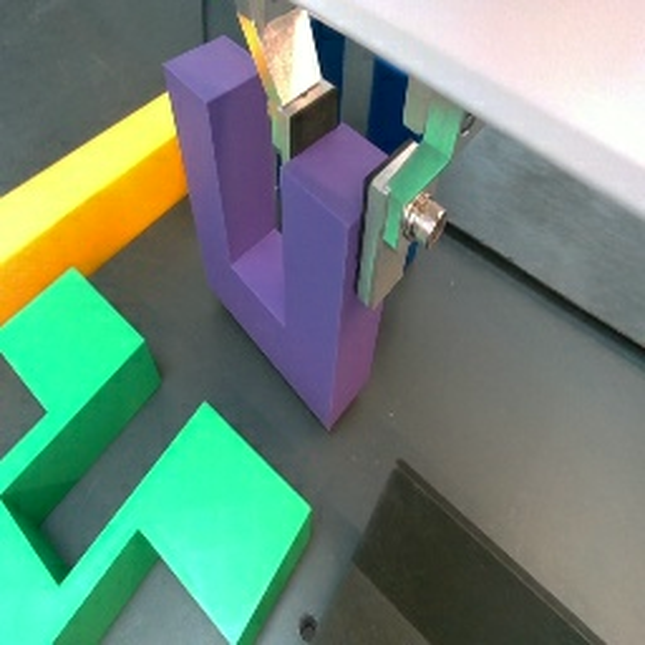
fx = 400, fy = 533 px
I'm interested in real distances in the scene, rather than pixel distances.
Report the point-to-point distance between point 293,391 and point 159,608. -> Around 10cm.
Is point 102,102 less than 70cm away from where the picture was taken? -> Yes
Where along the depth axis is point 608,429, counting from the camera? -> That's 21cm.
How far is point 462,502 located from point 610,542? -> My estimate is 7cm.
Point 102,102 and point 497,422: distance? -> About 32cm apart.
